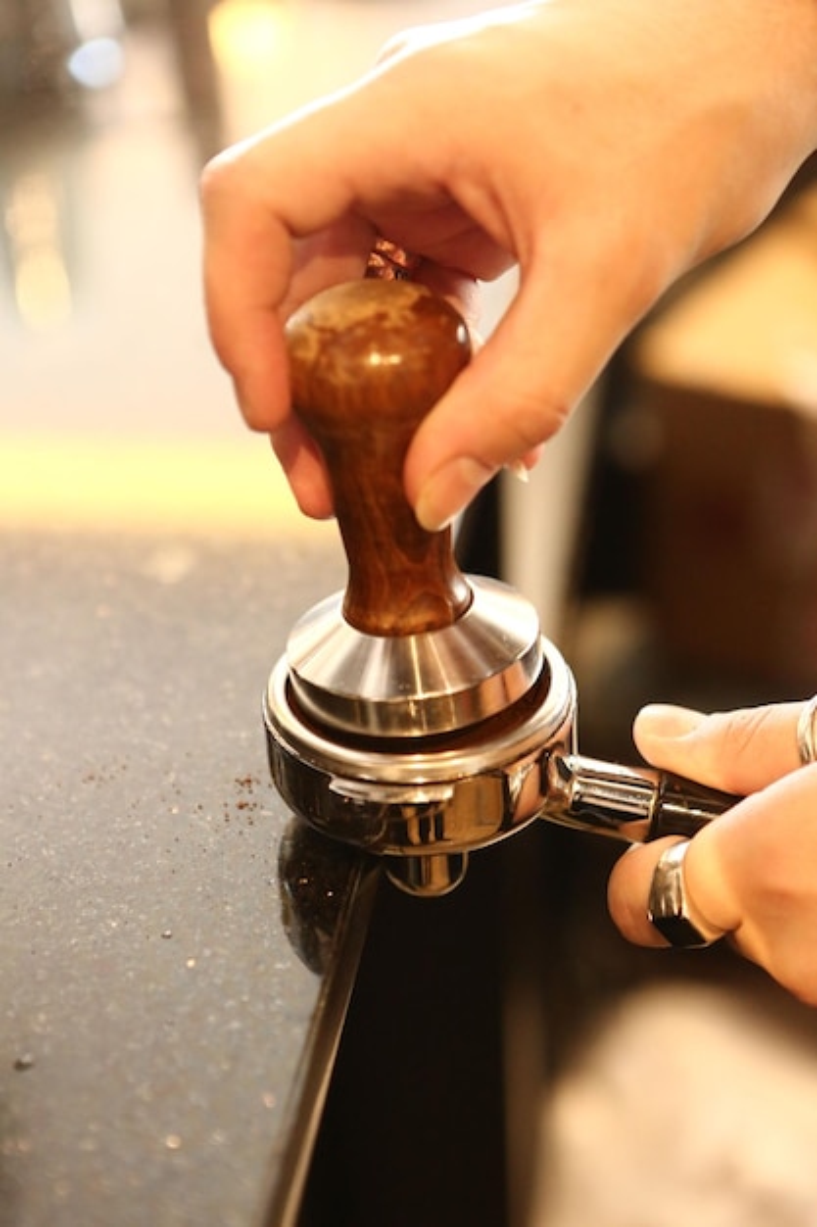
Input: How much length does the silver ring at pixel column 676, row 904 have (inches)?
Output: 0.9 in
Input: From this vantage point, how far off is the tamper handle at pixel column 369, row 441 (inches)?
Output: 17.6 in
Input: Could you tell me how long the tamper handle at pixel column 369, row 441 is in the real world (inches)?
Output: 2.9 in
